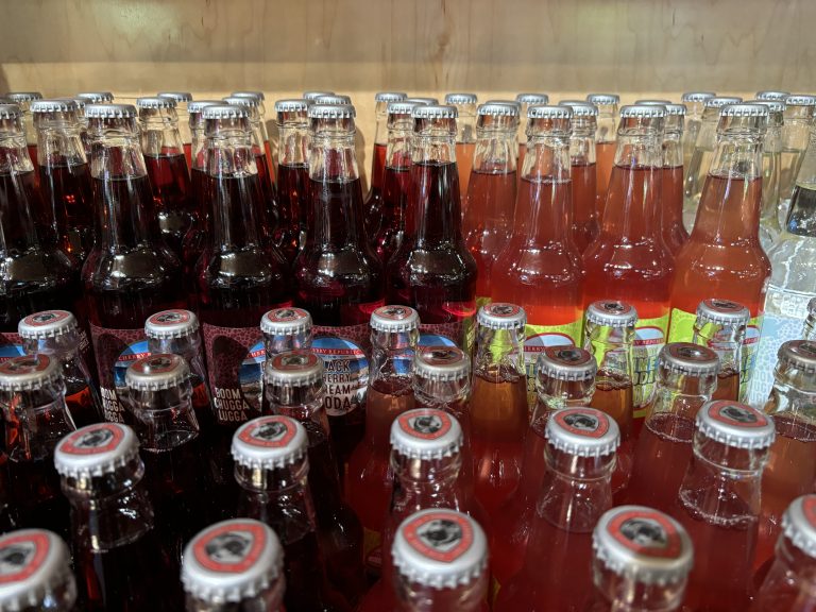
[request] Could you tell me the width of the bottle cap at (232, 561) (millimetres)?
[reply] 36 millimetres
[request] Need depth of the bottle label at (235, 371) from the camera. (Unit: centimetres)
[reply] 50 centimetres
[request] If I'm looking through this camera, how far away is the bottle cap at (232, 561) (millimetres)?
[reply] 324 millimetres
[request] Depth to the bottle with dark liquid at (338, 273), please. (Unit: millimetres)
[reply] 504 millimetres
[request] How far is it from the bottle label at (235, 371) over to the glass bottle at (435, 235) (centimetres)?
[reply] 13 centimetres
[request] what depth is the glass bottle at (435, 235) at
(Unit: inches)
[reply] 21 inches
